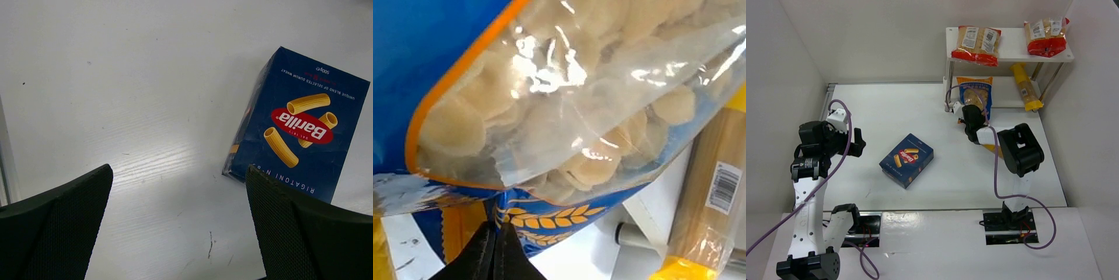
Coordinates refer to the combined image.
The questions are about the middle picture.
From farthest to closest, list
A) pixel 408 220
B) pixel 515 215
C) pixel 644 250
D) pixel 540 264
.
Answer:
pixel 644 250
pixel 540 264
pixel 408 220
pixel 515 215

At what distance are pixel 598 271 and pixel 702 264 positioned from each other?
10.9cm

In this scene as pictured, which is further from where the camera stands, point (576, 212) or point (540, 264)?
point (540, 264)

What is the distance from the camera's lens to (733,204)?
34.4cm

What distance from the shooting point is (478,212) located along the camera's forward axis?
5.46 inches

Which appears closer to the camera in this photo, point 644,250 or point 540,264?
point 540,264

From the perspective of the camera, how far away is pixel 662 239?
0.327 metres

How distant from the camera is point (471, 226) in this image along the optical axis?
0.142 meters

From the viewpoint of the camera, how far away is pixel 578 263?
35.8 centimetres

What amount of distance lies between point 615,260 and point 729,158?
0.178 metres

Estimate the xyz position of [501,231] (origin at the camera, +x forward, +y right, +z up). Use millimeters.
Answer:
(128, -18, -29)

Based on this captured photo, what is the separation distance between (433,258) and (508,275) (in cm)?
12.4

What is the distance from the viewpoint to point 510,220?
14.0 cm

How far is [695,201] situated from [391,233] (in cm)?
24.7

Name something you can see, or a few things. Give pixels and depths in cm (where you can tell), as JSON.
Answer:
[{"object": "narrow packet", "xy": [714, 203], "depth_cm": 33.7}, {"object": "blue-trimmed bag", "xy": [379, 67]}]

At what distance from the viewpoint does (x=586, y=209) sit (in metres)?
0.154

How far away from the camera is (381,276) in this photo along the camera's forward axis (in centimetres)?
14.7

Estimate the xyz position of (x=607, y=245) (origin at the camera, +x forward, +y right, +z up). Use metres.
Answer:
(0.417, 0.048, -0.108)
